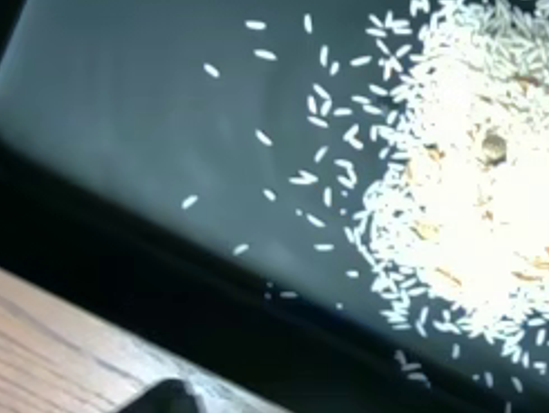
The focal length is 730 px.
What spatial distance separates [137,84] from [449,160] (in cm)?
10.9

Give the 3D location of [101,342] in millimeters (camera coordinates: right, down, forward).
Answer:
(-61, 49, 288)

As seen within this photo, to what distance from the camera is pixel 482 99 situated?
0.760 feet

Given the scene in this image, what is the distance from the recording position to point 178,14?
0.826ft

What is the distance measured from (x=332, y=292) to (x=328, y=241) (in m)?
0.019

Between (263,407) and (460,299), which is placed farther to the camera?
(263,407)

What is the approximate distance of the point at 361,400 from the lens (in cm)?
24.7

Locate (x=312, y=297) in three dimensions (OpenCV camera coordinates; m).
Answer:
(0.014, 0.032, 0.264)

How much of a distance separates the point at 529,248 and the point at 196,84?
0.127 metres

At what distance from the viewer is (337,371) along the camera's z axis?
258 millimetres

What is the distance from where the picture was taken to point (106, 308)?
0.789ft

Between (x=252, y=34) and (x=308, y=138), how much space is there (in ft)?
0.128

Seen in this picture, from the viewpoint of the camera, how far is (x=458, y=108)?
0.769ft

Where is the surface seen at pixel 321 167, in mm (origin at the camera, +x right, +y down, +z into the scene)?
(17, -14, 252)

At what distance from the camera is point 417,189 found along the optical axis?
0.244 metres

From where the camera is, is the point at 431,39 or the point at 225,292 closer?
the point at 431,39

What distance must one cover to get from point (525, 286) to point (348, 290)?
62 millimetres

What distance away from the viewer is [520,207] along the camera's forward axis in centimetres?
23.6

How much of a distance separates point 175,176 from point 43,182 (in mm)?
48

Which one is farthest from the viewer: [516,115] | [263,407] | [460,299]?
[263,407]

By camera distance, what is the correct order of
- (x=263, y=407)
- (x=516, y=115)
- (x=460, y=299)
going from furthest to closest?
(x=263, y=407), (x=460, y=299), (x=516, y=115)

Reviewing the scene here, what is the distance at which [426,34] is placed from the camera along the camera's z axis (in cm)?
23.3

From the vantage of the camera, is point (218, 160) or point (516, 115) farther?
point (218, 160)
